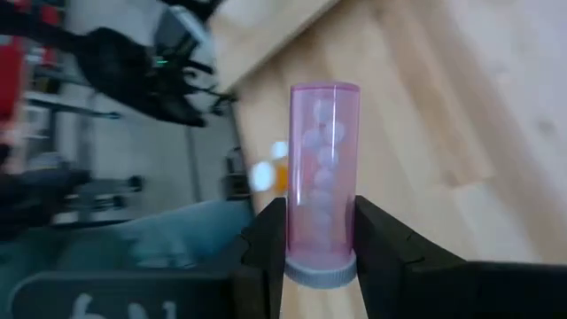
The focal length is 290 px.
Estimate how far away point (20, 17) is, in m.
0.621
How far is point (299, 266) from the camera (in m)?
0.087
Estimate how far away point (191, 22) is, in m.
0.639
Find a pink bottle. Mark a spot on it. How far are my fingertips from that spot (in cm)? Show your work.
Where the fingertips would meet: at (313, 210), depth ≈ 10.9 cm
Pink bottle: at (325, 102), depth ≈ 9.2 cm
Ahead = object depth - fingertip depth = 9.2 - 10.9 = -1.7 cm
Right of the fingertips ≈ 0.2 cm
Down from the fingertips ≈ -3.8 cm
Total distance = sqrt(ahead^2 + right^2 + down^2) = sqrt((-1.7)^2 + 0.2^2 + (-3.8)^2) = 4.2 cm
